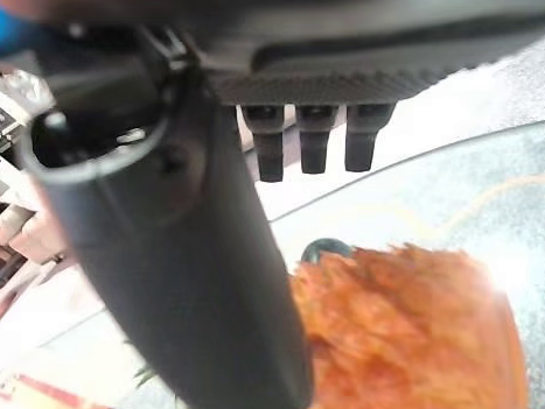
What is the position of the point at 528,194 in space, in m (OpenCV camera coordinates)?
(0.156, -0.006, 0.212)

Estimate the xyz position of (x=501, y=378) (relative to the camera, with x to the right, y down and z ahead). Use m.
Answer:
(0.068, 0.052, 0.104)

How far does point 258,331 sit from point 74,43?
55 millimetres

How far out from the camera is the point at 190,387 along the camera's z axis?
6.8 cm

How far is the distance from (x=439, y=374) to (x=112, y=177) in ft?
0.338

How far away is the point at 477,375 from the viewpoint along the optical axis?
102 mm

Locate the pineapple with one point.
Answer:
(423, 366)

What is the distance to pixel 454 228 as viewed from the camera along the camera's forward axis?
0.232 metres

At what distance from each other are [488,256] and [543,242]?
2.7 cm

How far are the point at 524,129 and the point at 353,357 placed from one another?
0.235 meters

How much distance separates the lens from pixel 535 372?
0.151 m

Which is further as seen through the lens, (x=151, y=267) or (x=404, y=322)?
(x=404, y=322)

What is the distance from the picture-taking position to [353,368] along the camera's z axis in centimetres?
10.5

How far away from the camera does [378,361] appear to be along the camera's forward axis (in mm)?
102

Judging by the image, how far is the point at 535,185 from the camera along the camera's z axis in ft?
0.698

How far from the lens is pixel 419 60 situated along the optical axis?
0.181 ft

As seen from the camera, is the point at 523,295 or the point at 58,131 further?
the point at 523,295

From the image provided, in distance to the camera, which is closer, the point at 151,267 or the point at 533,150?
the point at 151,267
